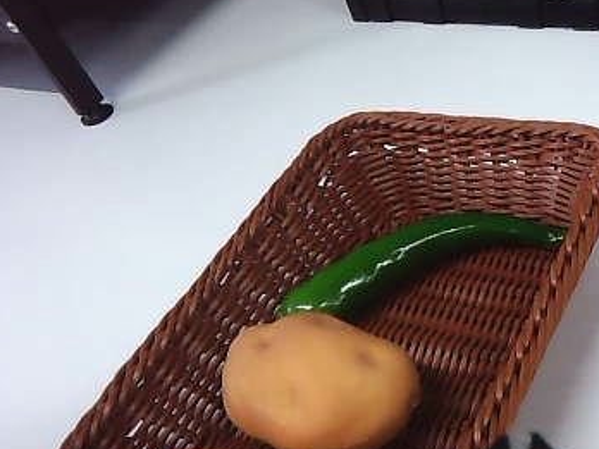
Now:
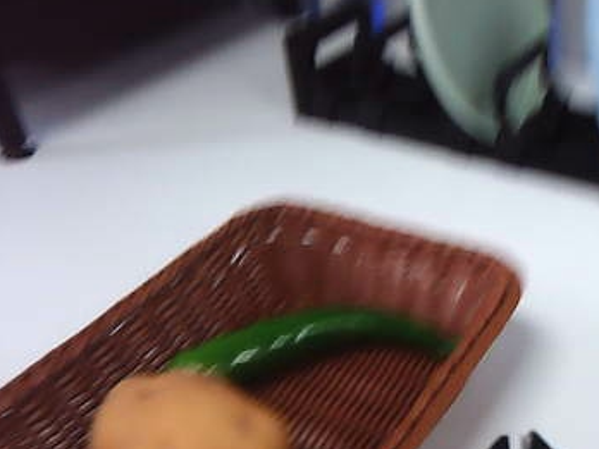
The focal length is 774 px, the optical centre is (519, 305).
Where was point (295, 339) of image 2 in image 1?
[399, 257]
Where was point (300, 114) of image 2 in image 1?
[355, 17]
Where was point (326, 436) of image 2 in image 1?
[450, 351]
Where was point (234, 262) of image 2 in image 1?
[322, 187]
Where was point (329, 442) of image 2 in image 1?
[455, 357]
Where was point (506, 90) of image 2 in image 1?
out of view
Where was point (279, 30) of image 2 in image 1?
out of view
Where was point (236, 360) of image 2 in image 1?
[346, 289]
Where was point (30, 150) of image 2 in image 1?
[108, 108]
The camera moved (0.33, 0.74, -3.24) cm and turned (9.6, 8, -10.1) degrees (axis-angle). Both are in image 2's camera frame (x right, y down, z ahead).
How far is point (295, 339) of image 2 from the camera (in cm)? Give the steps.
Match in image 1: (399, 257)
Lens distortion: small
Corrected for the turn = (399, 257) rotated by (-9.6, -8, 10.1) degrees = (284, 356)
Shift in y = 356 - 339 = 17 px
Pixels from centre = 356 - 305 = 51 px
Depth = (focal length * move down - pixels from centre * move ahead) / shift = (774 * 0.74 - 51 * (-3.24)) / 17 = (572.76 - (-165.24)) / 17 = 738 / 17 = 43.4 cm
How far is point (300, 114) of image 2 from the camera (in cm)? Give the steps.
Match in image 1: (355, 17)
Lens distortion: small
Corrected for the turn = (355, 17) rotated by (-9.6, -8, 10.1) degrees = (292, 117)
Shift in x = 292 - 300 = -8 px, too small to triangulate
Depth by eye ≈ 72.7 cm
